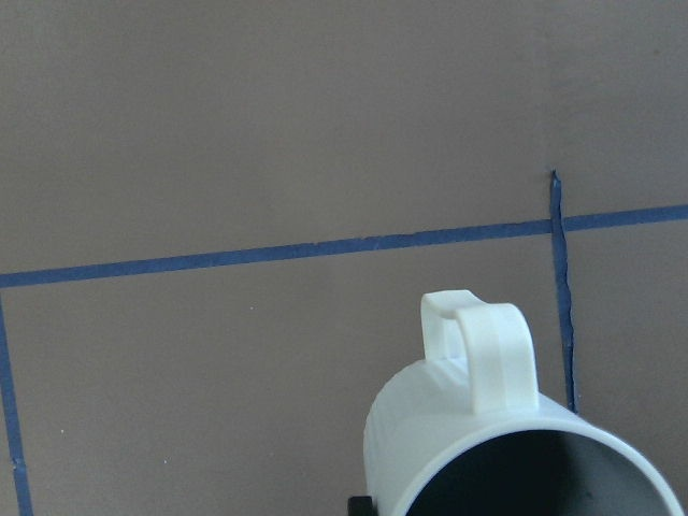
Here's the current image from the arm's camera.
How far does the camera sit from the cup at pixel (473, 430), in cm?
14.2 centimetres.

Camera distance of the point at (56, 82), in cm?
35.2 centimetres.

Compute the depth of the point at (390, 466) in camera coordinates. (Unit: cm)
15.7 centimetres.

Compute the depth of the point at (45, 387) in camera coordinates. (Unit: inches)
14.4 inches.

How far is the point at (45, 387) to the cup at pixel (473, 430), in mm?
342 millimetres.

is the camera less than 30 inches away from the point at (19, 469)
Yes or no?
Yes.

